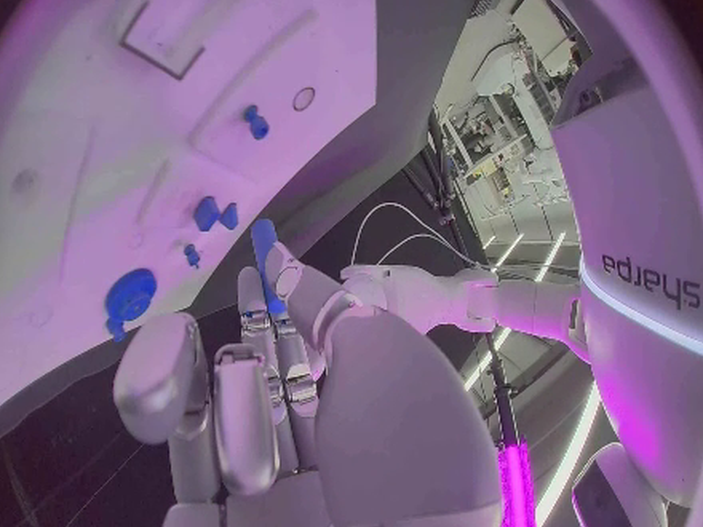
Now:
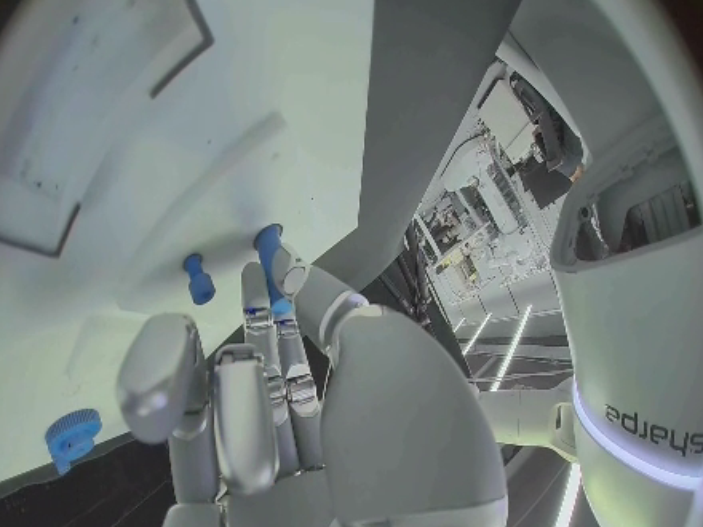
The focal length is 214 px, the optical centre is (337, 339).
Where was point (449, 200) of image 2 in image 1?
[482, 106]
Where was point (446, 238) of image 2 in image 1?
[478, 147]
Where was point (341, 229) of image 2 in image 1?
[361, 102]
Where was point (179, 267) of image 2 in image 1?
[240, 116]
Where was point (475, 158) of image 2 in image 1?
[510, 65]
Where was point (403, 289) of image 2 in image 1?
[427, 183]
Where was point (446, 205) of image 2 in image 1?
[479, 111]
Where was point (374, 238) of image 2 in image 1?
[395, 120]
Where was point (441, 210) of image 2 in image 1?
[473, 116]
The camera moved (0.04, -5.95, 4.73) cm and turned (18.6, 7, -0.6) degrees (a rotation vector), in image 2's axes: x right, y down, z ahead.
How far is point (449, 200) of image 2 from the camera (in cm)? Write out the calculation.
In image 1: (482, 106)
Lens distortion: too large to triangulate
Estimated depth ~ 276.7 cm
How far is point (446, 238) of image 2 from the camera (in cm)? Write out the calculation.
In image 1: (478, 147)
Lens distortion: too large to triangulate
Estimated depth ~ 290.3 cm
